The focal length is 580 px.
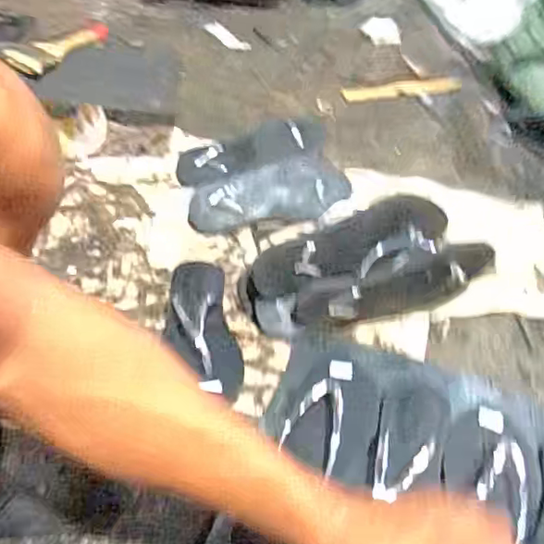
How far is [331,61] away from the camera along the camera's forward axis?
4.522ft

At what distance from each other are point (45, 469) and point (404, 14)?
4.275 ft

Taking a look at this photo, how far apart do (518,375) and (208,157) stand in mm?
549

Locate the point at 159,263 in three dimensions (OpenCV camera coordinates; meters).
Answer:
(-0.155, -0.011, 0.799)

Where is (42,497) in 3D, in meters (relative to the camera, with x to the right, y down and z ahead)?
(-0.208, 0.204, 0.514)

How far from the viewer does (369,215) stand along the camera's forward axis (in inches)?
27.41

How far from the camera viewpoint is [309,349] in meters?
0.688

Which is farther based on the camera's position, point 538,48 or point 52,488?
point 538,48

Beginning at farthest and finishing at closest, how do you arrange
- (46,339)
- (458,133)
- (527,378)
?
(458,133) > (527,378) > (46,339)

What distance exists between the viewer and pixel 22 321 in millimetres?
286

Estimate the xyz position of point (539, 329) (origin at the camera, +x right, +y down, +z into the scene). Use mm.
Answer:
(341, 74, 738)

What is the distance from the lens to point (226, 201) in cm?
84.7

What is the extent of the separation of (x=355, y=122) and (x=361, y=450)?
0.669 metres

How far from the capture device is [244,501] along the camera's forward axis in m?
0.337

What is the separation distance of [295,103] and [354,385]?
66.5 cm

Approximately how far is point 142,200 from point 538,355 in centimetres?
60.4

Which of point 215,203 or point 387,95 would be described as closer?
point 215,203

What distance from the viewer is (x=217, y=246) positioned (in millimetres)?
833

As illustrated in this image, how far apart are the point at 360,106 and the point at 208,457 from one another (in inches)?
35.45

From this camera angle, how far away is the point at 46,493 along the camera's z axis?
0.516m

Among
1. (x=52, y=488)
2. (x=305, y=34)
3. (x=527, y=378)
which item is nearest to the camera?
(x=52, y=488)

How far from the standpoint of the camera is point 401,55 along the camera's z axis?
4.332 feet

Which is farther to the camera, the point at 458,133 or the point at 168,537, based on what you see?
the point at 458,133
